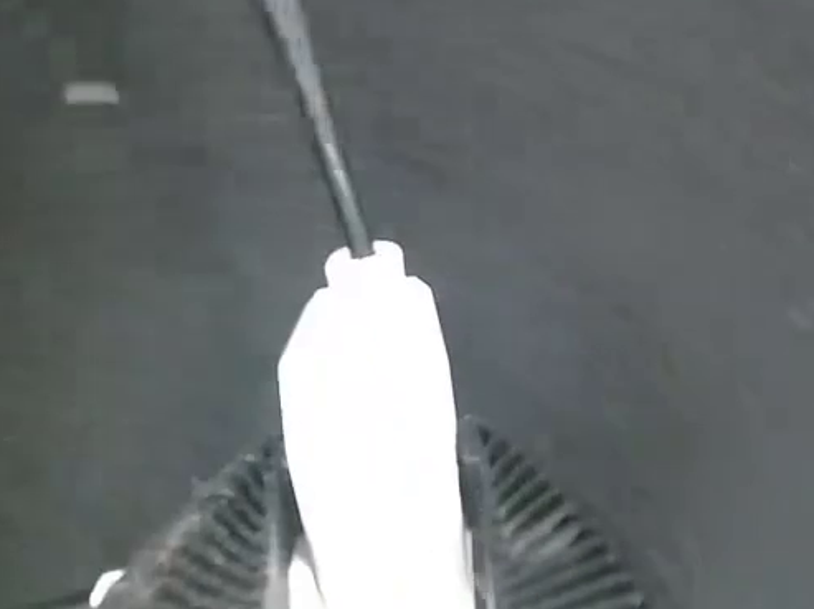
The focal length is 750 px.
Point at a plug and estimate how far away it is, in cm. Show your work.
Location: (367, 438)
Edges: (287, 455), (455, 446)
Span in pixels = √((455 − 287)² + (455 − 446)²) = 168 px
Actual span ≈ 2.5 cm
Distance from the camera = focal length × actual span / span in pixels = 750 × 2.5 / 168 = 11.2 cm
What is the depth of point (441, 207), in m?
0.145
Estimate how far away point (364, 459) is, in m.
0.111
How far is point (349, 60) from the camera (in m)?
0.133
